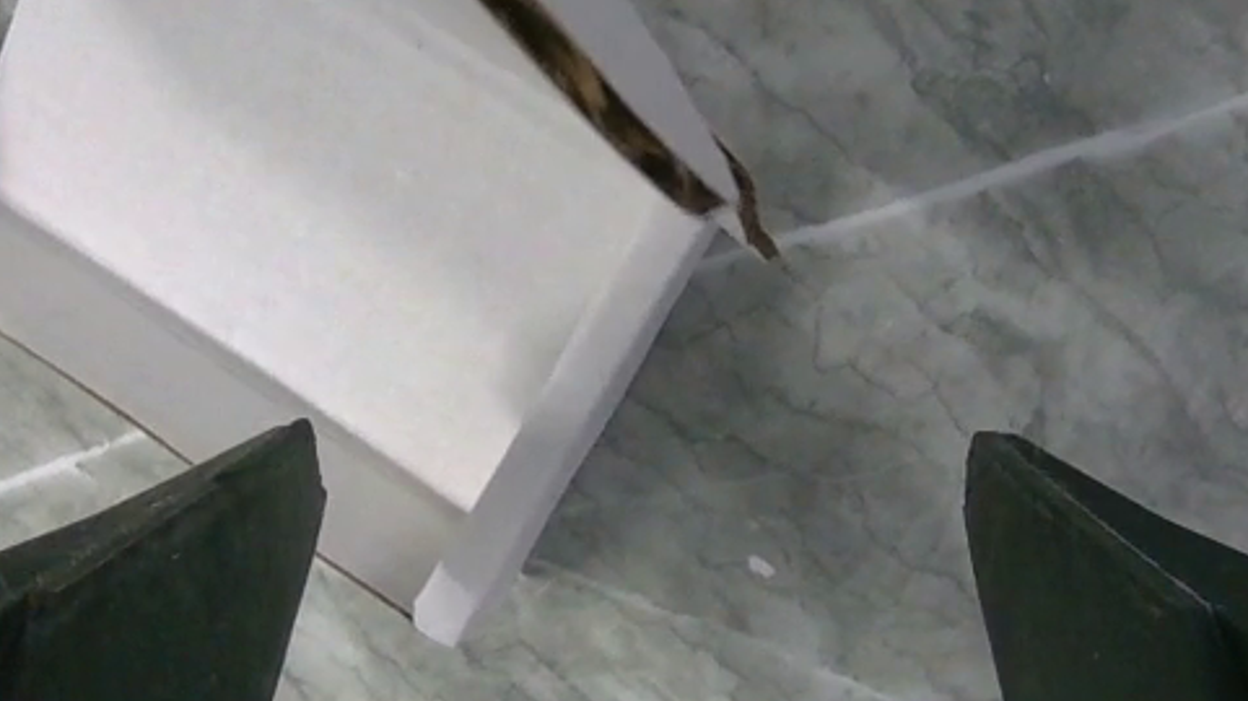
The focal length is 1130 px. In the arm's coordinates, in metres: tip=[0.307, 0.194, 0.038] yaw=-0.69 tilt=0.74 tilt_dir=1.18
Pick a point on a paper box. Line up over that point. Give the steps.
Paper box: at (195, 131)
Spot straight below the gripper: (699, 403)
Gap right in the picture ≈ -0.084 m
Gap up in the picture ≈ 0.042 m
Picture right, in the arm's axes = (cos(yaw), sin(yaw)) = (cos(-0.69), sin(-0.69)) = (0.771, -0.637)
Picture up, in the arm's axes = (-sin(yaw), cos(yaw)) = (0.637, 0.771)
Move = gap right × picture right + gap up × picture up = -0.084 × (0.771, -0.637) + 0.042 × (0.637, 0.771) = (-0.038, 0.086) m
Target = tip + move = (0.307, 0.194) + (-0.038, 0.086) = (0.269, 0.280) m
Distance to move = √((-0.038)² + 0.086²) = 0.094 m
Lined up to begin with (within 0.02 m)? 0.094 ≥ 0.02, so no
